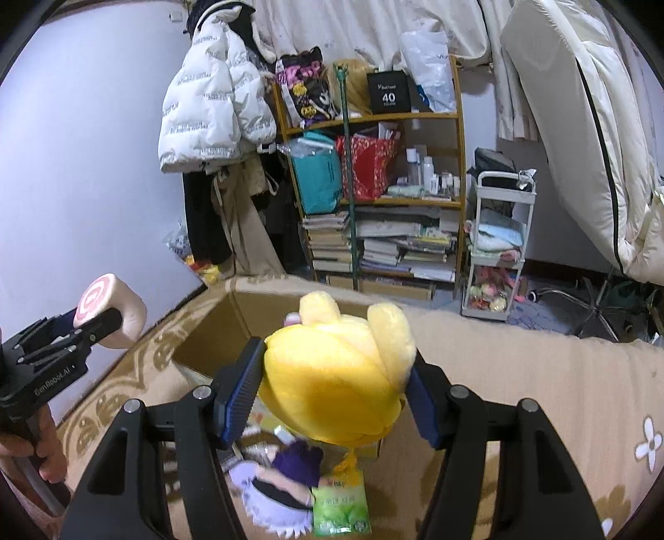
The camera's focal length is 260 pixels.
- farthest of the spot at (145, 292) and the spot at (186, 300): spot at (186, 300)
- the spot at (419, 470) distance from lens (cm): 20.6
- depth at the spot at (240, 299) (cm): 35.3
